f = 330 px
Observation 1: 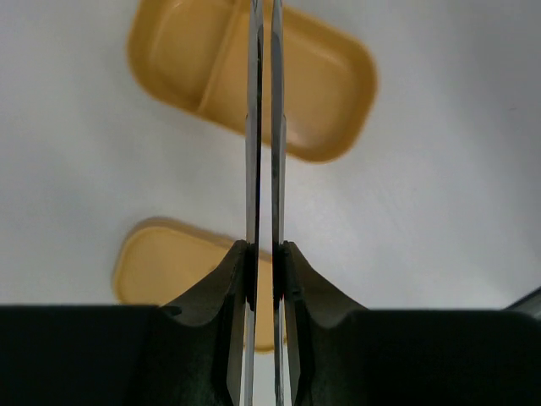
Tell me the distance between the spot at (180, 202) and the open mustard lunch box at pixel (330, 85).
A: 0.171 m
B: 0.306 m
A
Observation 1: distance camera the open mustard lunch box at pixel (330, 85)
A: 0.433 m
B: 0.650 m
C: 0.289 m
C
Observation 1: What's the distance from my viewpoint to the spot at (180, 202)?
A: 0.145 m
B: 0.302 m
B
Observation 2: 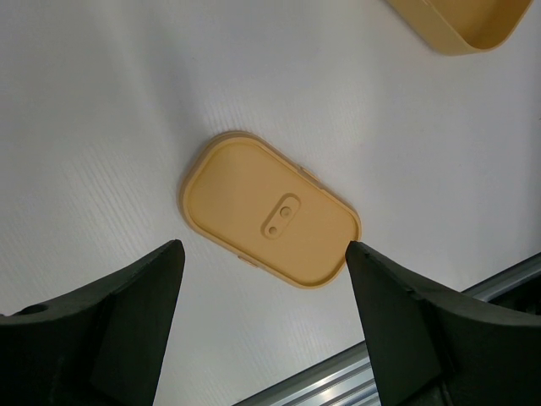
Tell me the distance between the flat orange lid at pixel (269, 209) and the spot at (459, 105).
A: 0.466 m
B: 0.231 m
B
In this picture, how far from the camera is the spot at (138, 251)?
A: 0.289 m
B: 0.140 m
A
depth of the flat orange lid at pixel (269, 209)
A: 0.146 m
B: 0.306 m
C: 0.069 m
B
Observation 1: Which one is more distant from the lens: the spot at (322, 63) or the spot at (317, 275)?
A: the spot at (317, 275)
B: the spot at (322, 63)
B
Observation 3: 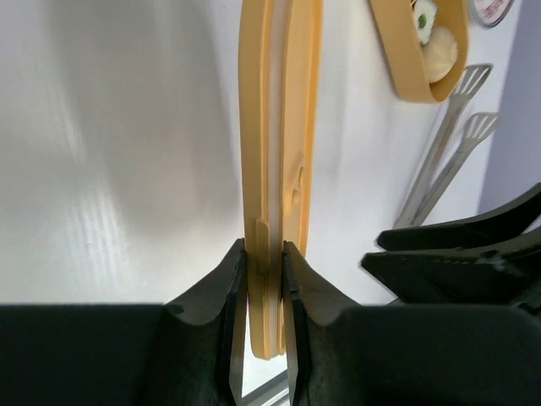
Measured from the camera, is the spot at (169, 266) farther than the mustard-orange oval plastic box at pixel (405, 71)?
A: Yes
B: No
B
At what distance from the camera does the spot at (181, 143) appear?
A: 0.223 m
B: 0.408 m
A
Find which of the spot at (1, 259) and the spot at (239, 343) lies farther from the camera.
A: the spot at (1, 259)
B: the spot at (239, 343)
A
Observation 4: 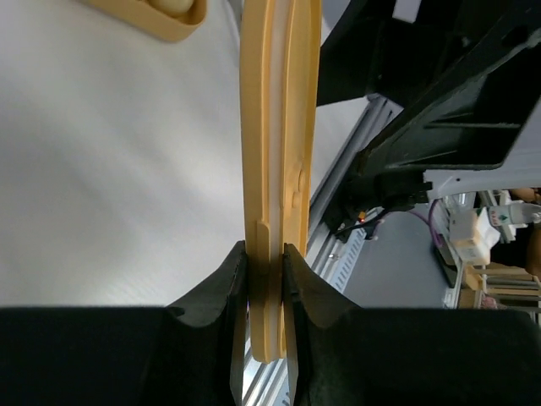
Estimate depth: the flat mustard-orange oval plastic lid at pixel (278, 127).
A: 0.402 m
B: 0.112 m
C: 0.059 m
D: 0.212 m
B
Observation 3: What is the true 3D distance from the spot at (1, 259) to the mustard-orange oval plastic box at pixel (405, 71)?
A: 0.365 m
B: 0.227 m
A
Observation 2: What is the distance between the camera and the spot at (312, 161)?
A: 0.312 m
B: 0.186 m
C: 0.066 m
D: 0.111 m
A
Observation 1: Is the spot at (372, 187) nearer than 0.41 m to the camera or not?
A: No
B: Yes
B
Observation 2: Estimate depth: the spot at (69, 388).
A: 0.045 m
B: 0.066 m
B
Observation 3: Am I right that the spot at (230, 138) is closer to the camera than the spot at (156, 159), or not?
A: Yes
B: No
B
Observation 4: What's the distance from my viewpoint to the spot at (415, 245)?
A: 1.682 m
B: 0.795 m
B
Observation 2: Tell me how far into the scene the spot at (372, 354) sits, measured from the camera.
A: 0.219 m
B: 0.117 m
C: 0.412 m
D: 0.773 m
B
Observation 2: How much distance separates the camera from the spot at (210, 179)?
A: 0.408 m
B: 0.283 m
B
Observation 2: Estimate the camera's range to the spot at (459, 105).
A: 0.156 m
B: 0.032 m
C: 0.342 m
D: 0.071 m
C
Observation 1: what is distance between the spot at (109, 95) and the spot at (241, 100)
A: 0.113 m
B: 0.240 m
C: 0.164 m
A
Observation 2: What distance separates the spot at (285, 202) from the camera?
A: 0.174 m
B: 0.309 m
B
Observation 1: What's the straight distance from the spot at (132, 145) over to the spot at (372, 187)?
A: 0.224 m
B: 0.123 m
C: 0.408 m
A
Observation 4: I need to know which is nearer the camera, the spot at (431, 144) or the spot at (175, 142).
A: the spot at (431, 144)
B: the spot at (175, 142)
A
